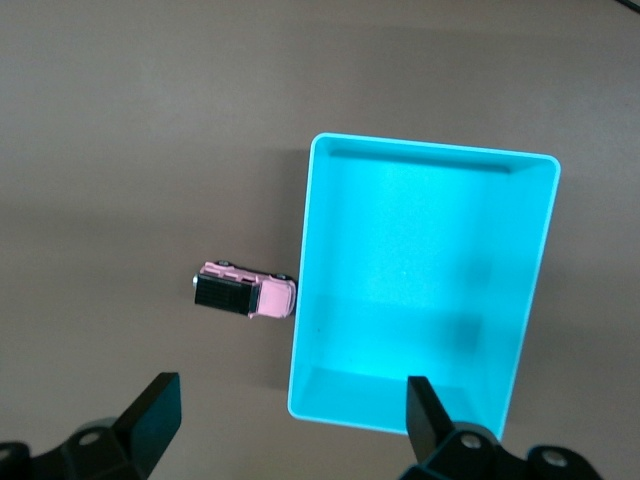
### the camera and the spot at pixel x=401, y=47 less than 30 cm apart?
no

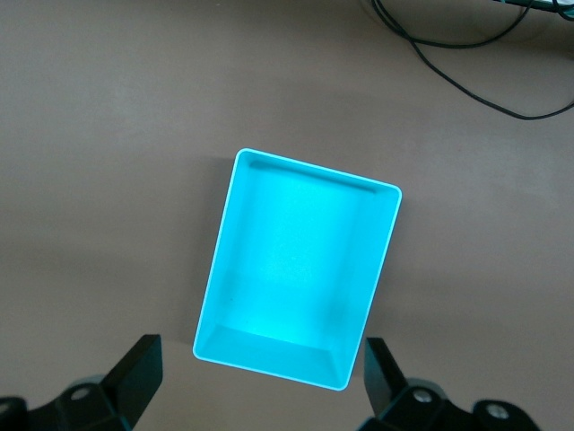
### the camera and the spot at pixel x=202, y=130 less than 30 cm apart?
no

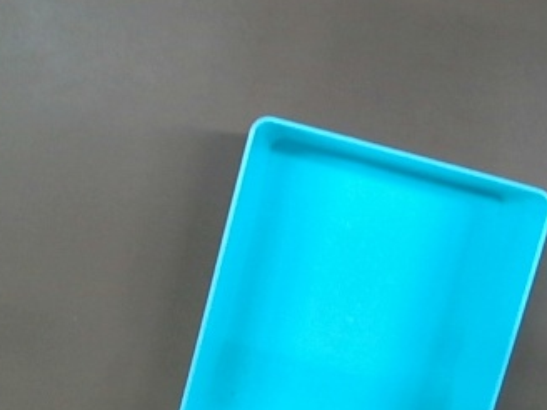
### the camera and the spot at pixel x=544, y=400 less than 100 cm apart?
yes

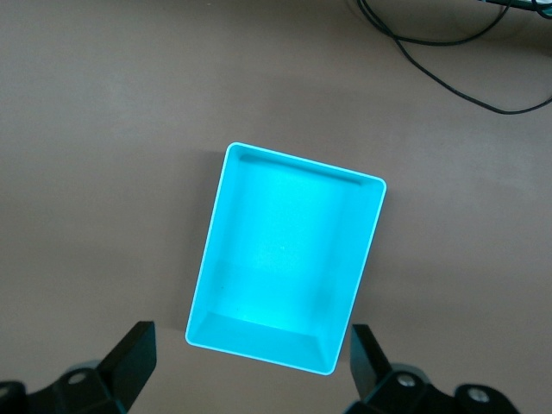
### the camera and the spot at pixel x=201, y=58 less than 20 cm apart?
no

